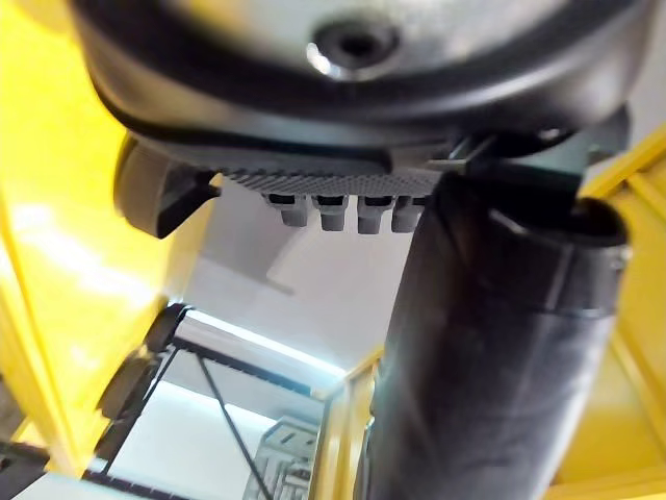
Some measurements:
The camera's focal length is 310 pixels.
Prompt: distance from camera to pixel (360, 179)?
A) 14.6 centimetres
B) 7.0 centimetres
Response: B) 7.0 centimetres

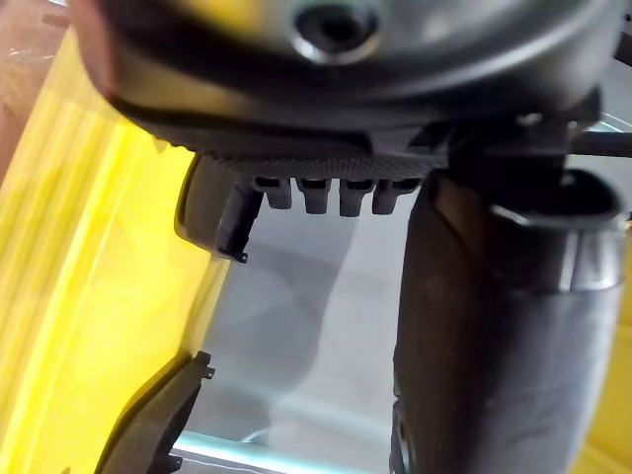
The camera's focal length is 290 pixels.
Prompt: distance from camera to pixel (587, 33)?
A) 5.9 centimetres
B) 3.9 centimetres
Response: B) 3.9 centimetres

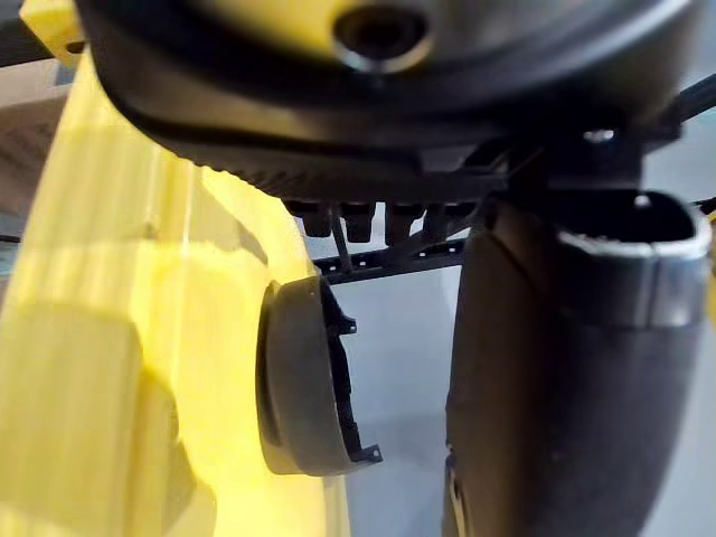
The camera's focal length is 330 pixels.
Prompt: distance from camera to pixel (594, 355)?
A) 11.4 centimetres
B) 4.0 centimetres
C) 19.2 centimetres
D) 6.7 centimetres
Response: B) 4.0 centimetres

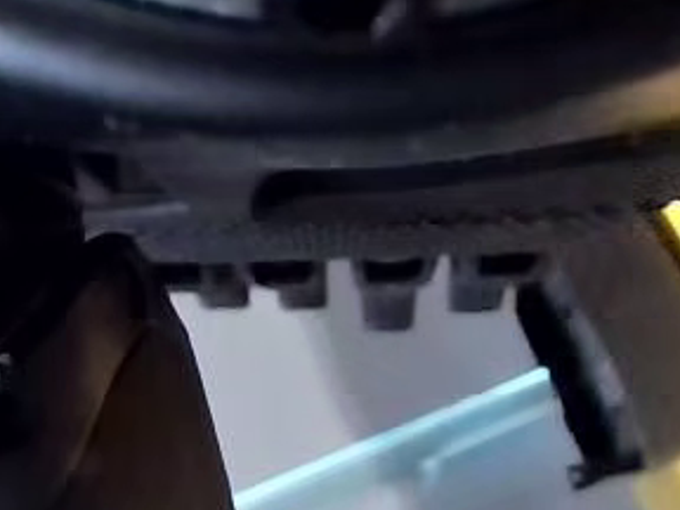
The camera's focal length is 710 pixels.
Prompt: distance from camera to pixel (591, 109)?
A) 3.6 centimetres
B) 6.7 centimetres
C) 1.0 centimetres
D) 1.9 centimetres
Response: B) 6.7 centimetres

